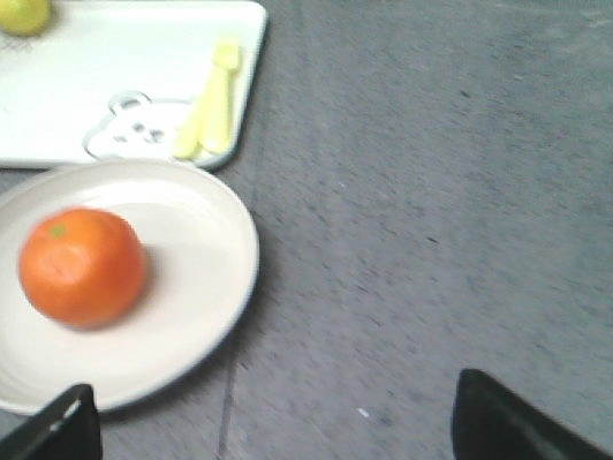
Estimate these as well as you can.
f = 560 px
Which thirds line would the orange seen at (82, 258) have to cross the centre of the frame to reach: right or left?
right
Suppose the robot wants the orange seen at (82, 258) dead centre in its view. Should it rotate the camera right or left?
left
